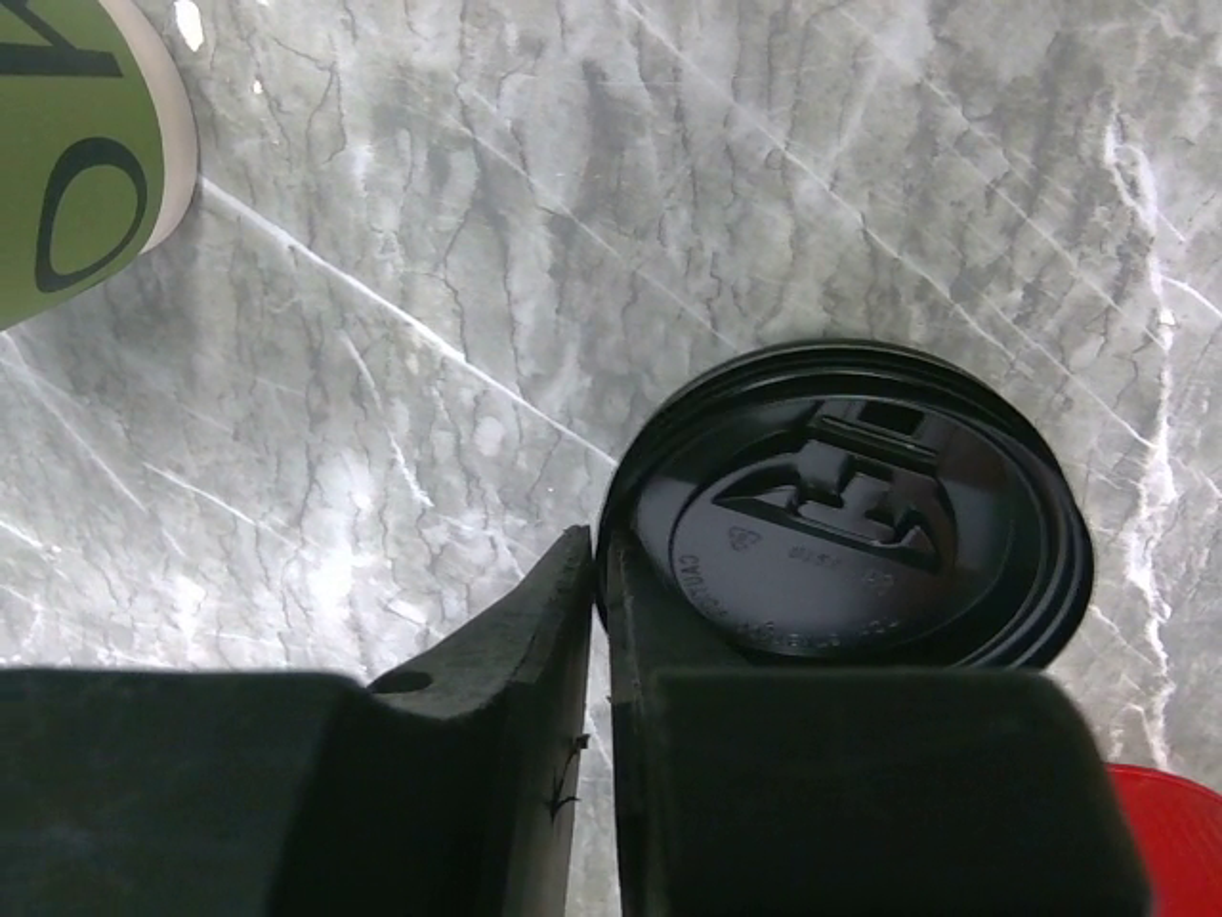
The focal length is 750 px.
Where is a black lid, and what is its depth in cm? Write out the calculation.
Location: (846, 501)
Edge pixels: (608, 503), (1074, 503)
Span in pixels = 1074 − 608 = 466 px
True span ≈ 8.9 cm
Depth = focal length × true span / span in pixels = 750 × 8.9 / 466 = 14.3 cm
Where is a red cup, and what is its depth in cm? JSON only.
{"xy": [1173, 841], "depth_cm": 2.9}
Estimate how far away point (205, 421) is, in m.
0.183
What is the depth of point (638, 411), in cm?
16.7
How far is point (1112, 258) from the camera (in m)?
0.139
